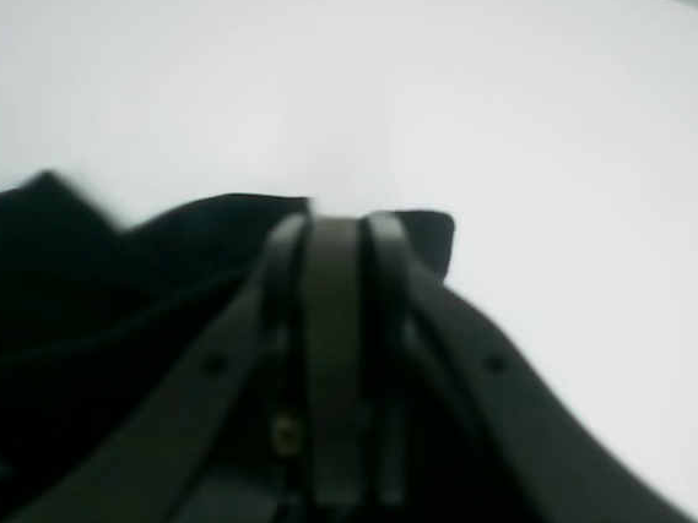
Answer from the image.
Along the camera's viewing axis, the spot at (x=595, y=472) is 6 cm out.
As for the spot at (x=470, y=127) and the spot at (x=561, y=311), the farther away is the spot at (x=470, y=127).
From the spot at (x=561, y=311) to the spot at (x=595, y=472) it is 28 cm.
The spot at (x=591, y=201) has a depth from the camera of 38 cm.
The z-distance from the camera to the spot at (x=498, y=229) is 36 cm.
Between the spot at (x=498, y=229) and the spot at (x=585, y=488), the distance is 30 cm.
